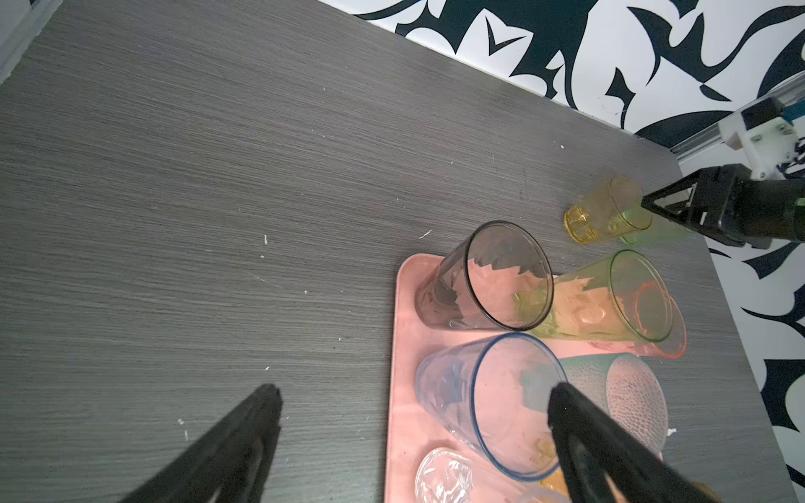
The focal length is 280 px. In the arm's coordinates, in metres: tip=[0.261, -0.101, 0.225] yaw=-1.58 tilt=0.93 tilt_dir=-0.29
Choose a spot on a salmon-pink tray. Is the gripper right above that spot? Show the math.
Salmon-pink tray: at (403, 348)
Going straight down, the gripper lands at: (334, 382)
Error right in the picture ≈ 0.071 m
Error up in the picture ≈ 0.031 m
Picture right, in the arm's axes = (cos(yaw), sin(yaw)) = (cos(-1.58), sin(-1.58)) = (-0.009, -1.000)
Picture up, in the arm's axes = (-sin(yaw), cos(yaw)) = (1.000, -0.009)
Move = error right × picture right + error up × picture up = 0.071 × (-0.009, -1.000) + 0.031 × (1.000, -0.009) = (0.030, -0.071) m
Goal = tip + move = (0.261, -0.101) + (0.030, -0.071) = (0.291, -0.172) m
Distance to move = √(0.030² + (-0.071)²) = 0.077 m
Lined up (within 0.02 m)? 0.077 ≥ 0.02, so no
